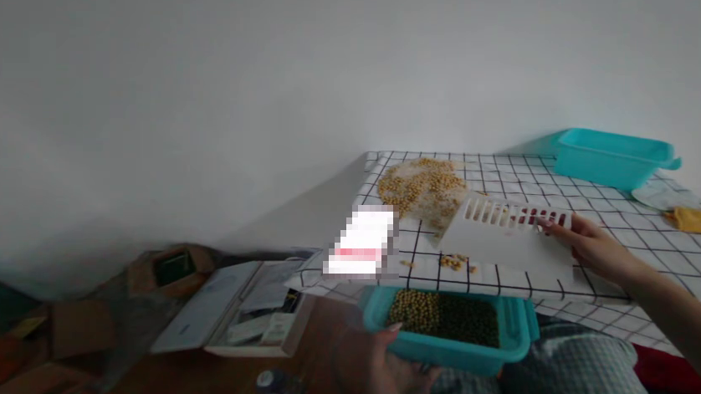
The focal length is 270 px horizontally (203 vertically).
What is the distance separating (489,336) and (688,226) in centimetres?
38.7

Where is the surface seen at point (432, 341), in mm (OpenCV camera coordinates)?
(94, 214, 317)

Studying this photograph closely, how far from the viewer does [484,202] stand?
0.345 metres

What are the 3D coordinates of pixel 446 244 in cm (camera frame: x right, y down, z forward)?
(13.7, 9.2, 37.6)

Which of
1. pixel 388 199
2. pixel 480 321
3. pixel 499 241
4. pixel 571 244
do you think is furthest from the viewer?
pixel 388 199

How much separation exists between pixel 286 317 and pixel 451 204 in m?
0.841

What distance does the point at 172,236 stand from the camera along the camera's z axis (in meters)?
1.422

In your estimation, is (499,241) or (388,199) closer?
(499,241)

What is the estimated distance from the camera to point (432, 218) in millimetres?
432

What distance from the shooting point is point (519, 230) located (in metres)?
0.327

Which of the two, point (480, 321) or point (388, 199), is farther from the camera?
point (388, 199)

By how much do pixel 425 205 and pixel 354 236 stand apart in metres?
0.135

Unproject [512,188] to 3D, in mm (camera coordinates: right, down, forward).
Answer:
(320, -17, 474)

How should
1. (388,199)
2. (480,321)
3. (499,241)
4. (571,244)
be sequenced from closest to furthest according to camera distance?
(571,244)
(499,241)
(480,321)
(388,199)

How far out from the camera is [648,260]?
29.6 centimetres

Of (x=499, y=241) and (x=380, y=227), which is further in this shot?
(x=380, y=227)

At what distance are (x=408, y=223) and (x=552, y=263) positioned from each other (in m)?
0.220

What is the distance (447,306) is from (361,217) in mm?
227

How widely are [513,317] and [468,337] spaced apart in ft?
0.285

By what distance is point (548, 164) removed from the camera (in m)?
0.522

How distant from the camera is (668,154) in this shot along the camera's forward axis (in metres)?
0.347

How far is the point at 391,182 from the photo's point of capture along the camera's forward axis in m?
0.542

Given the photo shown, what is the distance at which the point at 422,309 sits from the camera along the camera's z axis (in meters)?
0.425
